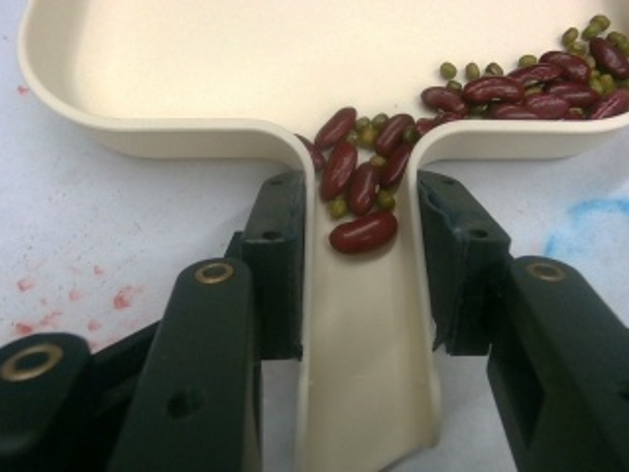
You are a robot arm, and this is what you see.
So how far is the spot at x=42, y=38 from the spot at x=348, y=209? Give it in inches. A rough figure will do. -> 4 inches
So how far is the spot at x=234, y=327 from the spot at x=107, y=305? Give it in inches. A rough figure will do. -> 3 inches
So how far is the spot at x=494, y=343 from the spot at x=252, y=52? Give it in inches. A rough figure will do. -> 4 inches
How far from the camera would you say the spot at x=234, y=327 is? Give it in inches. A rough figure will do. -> 2 inches
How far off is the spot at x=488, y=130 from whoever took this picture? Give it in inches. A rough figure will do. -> 4 inches
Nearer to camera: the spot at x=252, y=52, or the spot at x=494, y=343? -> The spot at x=494, y=343
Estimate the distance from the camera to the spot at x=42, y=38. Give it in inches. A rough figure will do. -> 4 inches
